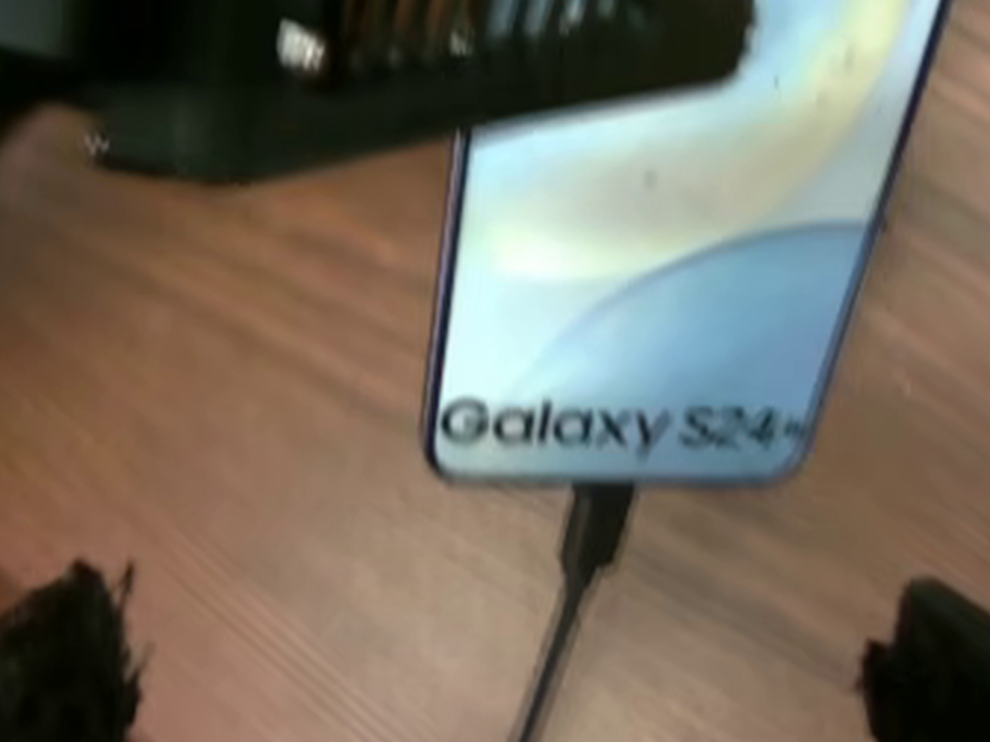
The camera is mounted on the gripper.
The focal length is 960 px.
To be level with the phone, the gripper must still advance 0.076m.
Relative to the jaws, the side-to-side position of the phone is 0.022m right.
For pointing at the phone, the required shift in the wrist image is up.
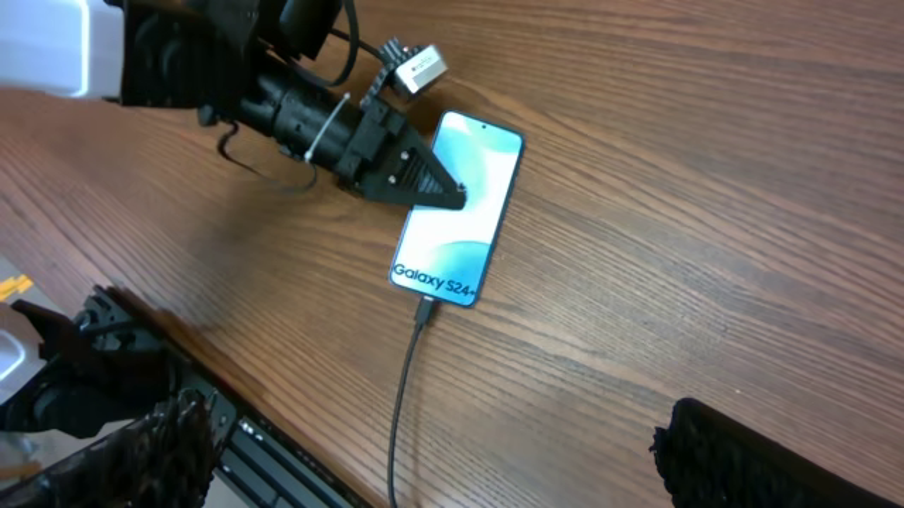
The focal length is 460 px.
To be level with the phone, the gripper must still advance 0.293m.
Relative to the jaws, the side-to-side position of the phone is 0.003m left.
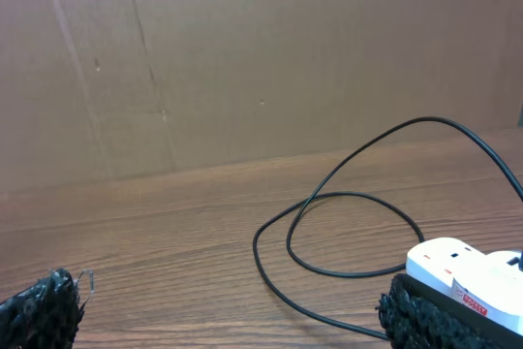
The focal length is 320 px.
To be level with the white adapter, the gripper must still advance 0.116m.
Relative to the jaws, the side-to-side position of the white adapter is 0.188m right.
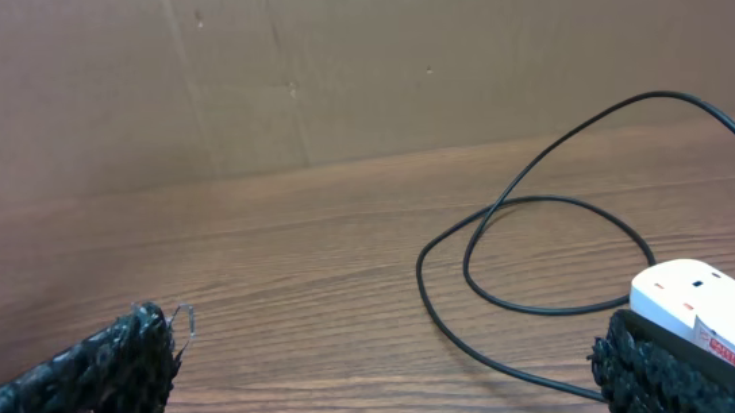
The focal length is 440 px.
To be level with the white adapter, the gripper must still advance 0.119m.
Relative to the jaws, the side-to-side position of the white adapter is 0.186m right.
